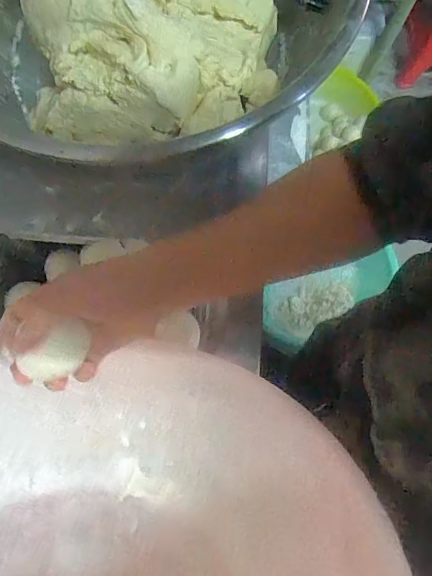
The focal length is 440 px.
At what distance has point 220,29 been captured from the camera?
575 millimetres

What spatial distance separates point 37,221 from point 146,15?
0.993ft

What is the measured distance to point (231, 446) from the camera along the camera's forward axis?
1.621 feet

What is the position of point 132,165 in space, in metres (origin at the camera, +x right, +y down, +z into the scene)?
(-0.108, -0.159, 0.556)

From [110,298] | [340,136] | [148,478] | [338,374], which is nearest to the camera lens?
[338,374]

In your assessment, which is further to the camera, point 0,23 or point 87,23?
point 0,23

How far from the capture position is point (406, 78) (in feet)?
6.111

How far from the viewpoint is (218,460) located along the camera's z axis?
49.7cm

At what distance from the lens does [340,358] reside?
0.337m

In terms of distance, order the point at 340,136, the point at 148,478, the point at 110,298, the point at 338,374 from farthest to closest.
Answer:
1. the point at 340,136
2. the point at 110,298
3. the point at 148,478
4. the point at 338,374

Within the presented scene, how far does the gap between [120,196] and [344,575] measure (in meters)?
0.459

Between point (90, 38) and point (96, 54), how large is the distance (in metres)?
0.020

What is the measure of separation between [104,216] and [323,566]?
44.8cm

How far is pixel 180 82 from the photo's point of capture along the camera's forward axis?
514 millimetres

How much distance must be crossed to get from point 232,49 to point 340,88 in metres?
1.180

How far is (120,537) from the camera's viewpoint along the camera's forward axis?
0.456m

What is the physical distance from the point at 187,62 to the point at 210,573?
545 mm

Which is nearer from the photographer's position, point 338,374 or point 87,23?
point 338,374

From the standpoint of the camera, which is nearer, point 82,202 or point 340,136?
point 82,202

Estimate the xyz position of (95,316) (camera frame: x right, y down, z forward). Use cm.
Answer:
(-15.8, 3.6, 57.6)

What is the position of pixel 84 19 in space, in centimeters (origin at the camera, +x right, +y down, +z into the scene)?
(-16.0, -32.7, 50.5)

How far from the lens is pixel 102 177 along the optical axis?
57.3 cm

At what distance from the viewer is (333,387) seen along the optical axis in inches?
13.47
